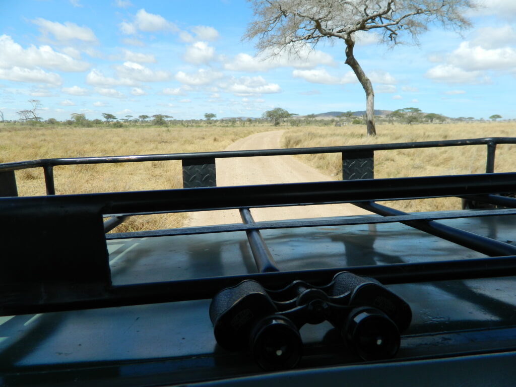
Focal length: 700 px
- Can you measure the diamond plate metal panel at [199, 173] to the surface at [490, 180]? (Unit: meters)
- 1.069 meters
- depth of the black metal bar at [258, 245]
(Unit: meters)
- 1.381 meters
- How far is it from the surface at [361, 305] over to the black metal bar at [258, 245]? (Unit: meters)
- 0.320 meters
- How far from the surface at [178, 330] is the surface at [375, 320]? (Unit: meters)
- 0.331 meters
- Camera-to-surface at [361, 305] range? (Unit: meters)
- 1.118 meters
- Can you tell how far the diamond plate metal panel at [199, 173] is from the camera? (Unit: meters)
- 2.067 meters
- I need to know if the surface at [490, 180] is closer than 0.8 meters to the camera. (yes/no)
- no
